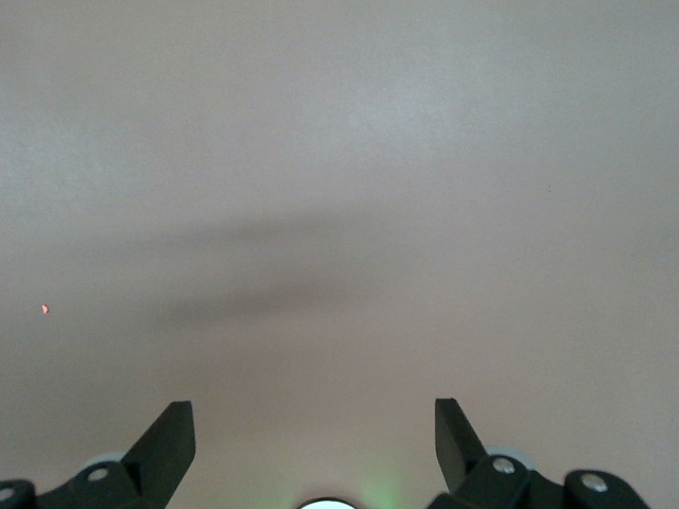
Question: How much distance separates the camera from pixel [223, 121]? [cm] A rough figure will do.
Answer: about 56 centimeters

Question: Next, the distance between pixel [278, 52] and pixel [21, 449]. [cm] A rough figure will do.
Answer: about 75 centimeters

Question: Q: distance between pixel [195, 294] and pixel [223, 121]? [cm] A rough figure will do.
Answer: about 25 centimeters

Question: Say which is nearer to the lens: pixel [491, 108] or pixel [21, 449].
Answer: pixel [491, 108]

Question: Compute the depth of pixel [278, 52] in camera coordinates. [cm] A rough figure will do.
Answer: about 54 centimeters

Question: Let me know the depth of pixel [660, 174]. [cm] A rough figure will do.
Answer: about 58 centimeters

